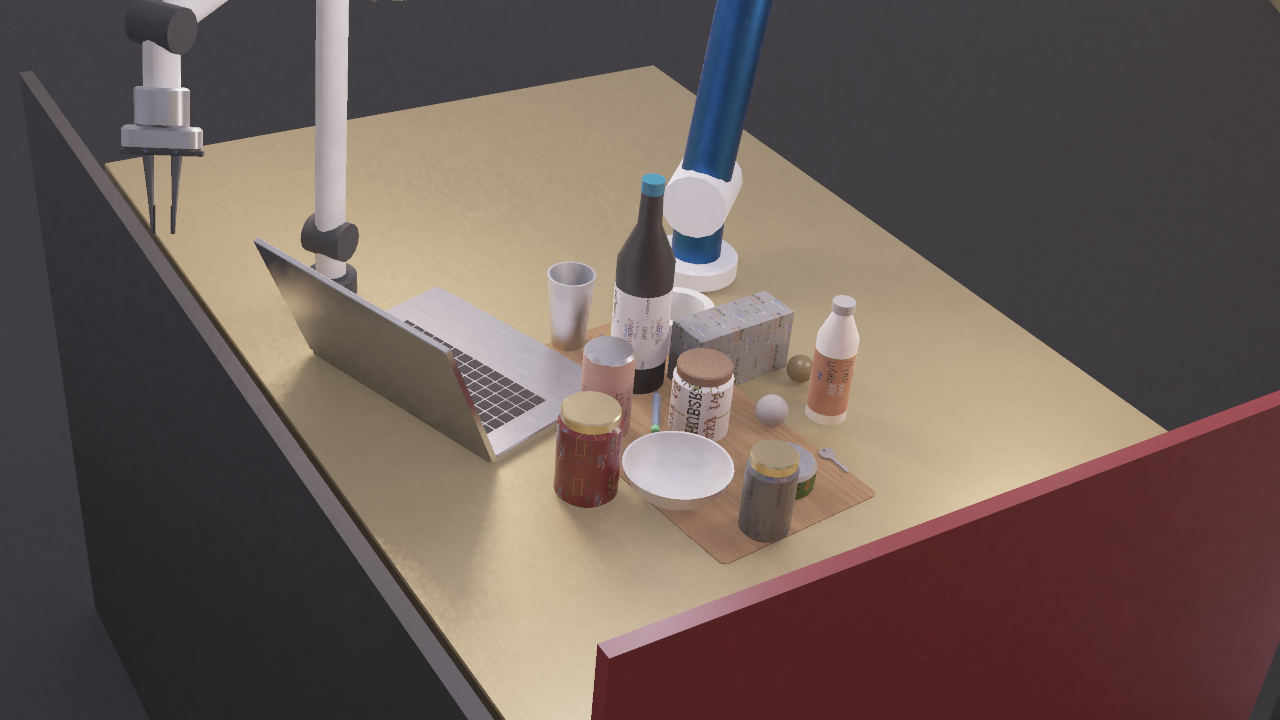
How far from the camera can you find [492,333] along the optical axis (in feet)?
7.368

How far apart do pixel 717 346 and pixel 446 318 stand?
0.393 meters

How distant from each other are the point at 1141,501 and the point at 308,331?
3.490 feet

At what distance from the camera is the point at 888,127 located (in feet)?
16.762

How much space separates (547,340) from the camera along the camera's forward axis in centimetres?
226.6

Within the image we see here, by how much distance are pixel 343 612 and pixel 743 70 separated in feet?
3.164

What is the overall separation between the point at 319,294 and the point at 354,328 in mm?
60

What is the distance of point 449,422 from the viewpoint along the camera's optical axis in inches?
79.36

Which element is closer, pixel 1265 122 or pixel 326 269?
pixel 326 269

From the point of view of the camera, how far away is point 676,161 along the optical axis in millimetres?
2759

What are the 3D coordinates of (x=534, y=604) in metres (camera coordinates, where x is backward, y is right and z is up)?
(-1.816, -0.117, -0.272)

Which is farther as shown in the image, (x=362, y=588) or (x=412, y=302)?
(x=412, y=302)

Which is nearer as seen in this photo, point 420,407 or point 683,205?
point 420,407

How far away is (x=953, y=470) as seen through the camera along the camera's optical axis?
208.6 centimetres

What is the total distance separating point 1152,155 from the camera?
16.688 feet

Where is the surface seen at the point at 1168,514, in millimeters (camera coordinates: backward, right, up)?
(-1793, 580, -170)

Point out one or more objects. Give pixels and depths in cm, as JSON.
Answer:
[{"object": "ball", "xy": [799, 368], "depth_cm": 220.1}, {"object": "jar", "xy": [588, 449], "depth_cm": 190.9}]

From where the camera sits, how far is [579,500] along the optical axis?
76.84 inches
